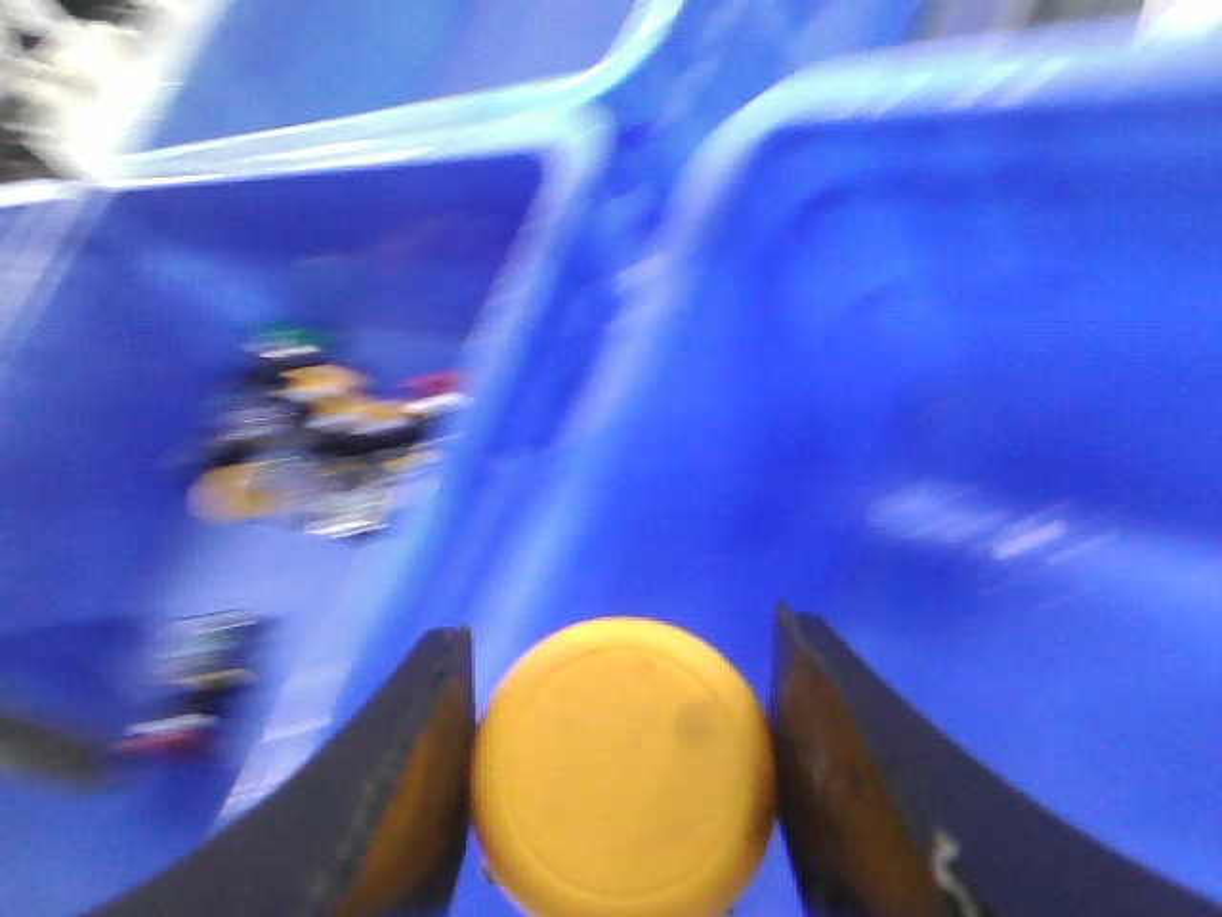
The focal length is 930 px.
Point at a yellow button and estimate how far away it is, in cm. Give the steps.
Location: (625, 784)
Opposite edges: (474, 767), (772, 767)
Size in the image = 772 − 474 = 298 px
Actual size ≈ 3.3 cm
Depth = focal length × actual size / size in the image = 930 × 3.3 / 298 = 10.3 cm
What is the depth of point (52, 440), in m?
0.538
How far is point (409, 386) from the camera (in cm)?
49.5
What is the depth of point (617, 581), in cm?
24.1
